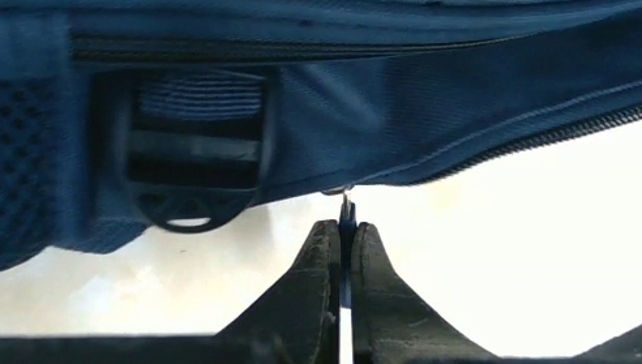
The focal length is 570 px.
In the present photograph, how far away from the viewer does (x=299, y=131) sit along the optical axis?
13.1 cm

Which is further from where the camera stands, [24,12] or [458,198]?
[458,198]

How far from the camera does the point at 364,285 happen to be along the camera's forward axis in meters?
0.099

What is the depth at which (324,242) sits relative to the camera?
12.6 cm

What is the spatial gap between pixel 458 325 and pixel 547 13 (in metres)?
0.150

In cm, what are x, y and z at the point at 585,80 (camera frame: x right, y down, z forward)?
(6.2, -2.4, 12.9)

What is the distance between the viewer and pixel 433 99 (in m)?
0.131

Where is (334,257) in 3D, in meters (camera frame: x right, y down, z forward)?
(0.003, 0.016, 0.117)

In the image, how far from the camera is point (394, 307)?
8.9cm

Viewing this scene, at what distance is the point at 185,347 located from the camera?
0.034m

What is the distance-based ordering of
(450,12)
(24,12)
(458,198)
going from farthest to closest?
(458,198), (450,12), (24,12)

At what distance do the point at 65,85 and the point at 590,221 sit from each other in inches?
8.62

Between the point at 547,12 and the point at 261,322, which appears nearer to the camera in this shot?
the point at 261,322

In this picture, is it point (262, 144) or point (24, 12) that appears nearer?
point (24, 12)

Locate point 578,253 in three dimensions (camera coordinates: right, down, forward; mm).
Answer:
(114, 32, 244)

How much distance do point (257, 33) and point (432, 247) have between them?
138mm

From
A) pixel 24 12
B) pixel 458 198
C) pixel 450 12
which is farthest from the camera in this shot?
pixel 458 198

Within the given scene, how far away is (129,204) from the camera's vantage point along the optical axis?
0.108m

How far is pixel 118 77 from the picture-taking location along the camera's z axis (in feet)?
0.325

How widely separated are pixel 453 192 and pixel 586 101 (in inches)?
3.26

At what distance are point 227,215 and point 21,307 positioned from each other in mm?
85

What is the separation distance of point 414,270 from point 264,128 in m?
0.120

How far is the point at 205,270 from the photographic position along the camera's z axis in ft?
0.584
